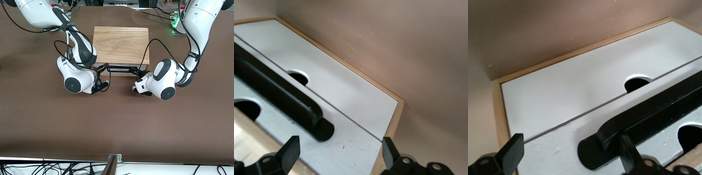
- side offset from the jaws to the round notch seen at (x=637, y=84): 86 mm to the right
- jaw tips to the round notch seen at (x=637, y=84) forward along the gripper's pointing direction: 66 mm
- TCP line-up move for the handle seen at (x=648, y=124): 76 mm to the right, 14 mm up
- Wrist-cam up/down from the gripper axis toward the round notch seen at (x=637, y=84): up
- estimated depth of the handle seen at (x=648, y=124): 162 mm
